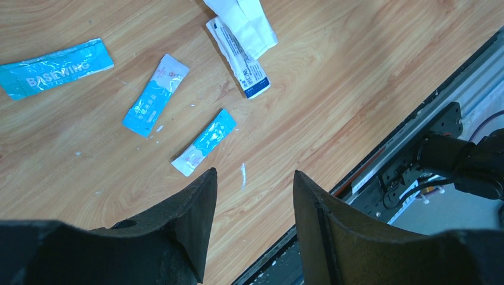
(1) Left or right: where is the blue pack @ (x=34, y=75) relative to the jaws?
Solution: That's left.
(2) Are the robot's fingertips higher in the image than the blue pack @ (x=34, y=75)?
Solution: No.
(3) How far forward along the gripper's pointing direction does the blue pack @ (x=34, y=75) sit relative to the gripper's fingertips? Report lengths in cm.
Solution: 8.0 cm along the approach axis.
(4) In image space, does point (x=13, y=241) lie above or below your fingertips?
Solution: In the 2D image, point (x=13, y=241) is below the fingertips.
